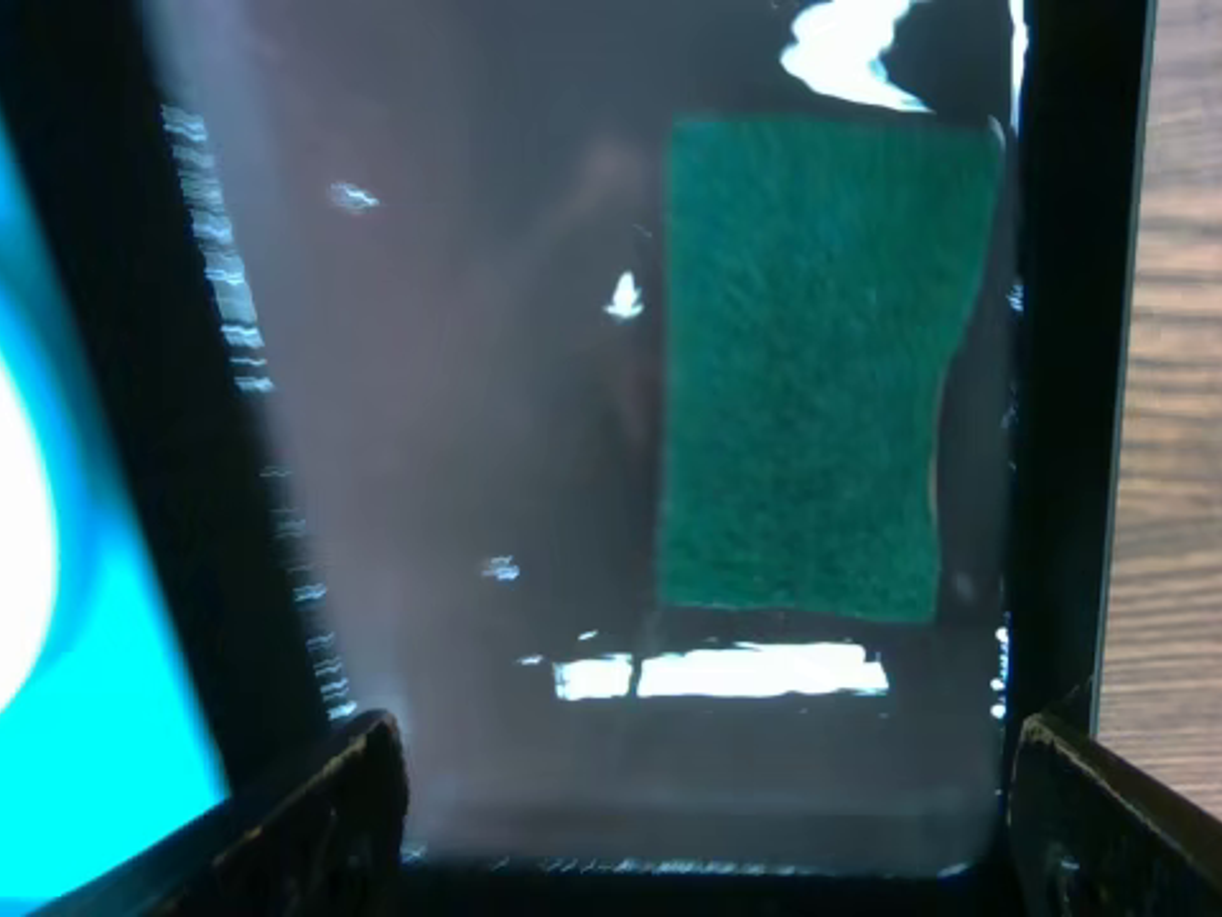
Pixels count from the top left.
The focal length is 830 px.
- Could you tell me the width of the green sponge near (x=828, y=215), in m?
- Looks like 0.058 m.
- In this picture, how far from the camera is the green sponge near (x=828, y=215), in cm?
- Roughly 16.5 cm.
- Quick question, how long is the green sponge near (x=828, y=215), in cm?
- Roughly 10.7 cm.
